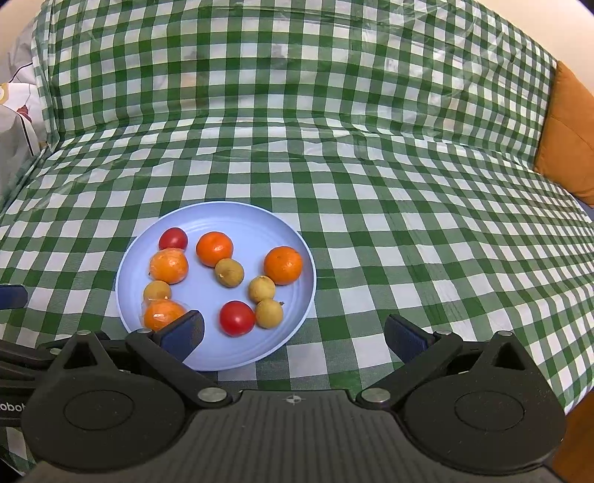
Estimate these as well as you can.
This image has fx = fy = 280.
Estimate the distance from the camera to the blue plate seen at (241, 219).
a) 32.3cm
b) 141.7cm
c) 67.7cm
Answer:
a) 32.3cm
what is distance of the point at (467, 102) to the camera
a) 87.4cm
b) 143.1cm
c) 53.5cm
d) 234.0cm
Answer:
c) 53.5cm
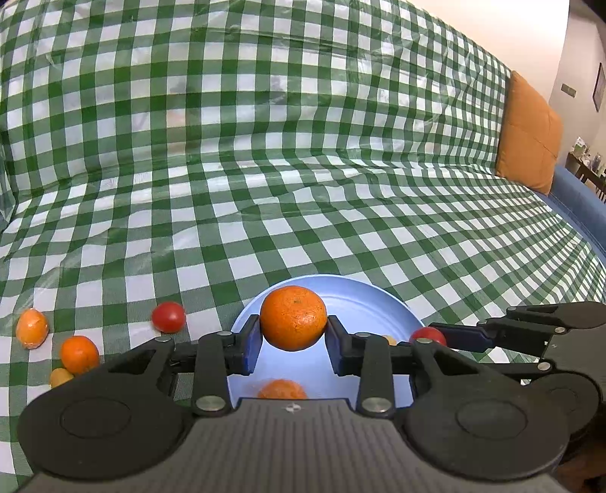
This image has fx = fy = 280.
Estimate the distance from the camera to the blue plate seen at (379, 303).
a) 56.6cm
b) 29.2cm
c) 212.5cm
d) 109.7cm
Answer:
b) 29.2cm
what is distance of the mandarin seen at (294, 317) to the camera
a) 21.7cm
b) 13.6cm
c) 8.5cm
d) 34.5cm
Answer:
b) 13.6cm
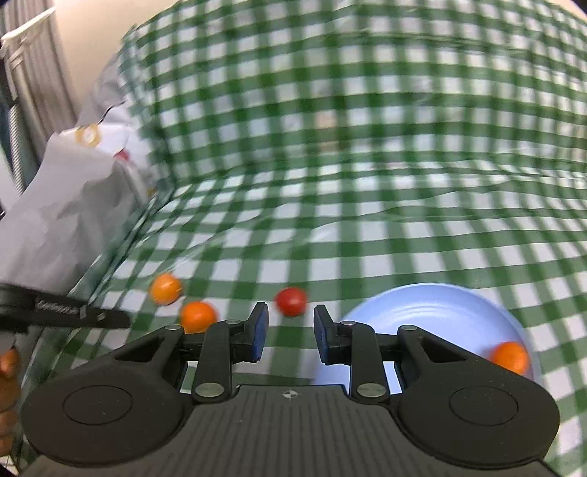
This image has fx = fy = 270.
Estimate the distance from the camera to the pale blue plate seen at (422, 312).
a) 24.1cm
b) 35.2cm
Answer:
a) 24.1cm
what is distance of the point at (404, 280) to the camera
a) 28.3cm
b) 56.7cm
Answer:
a) 28.3cm
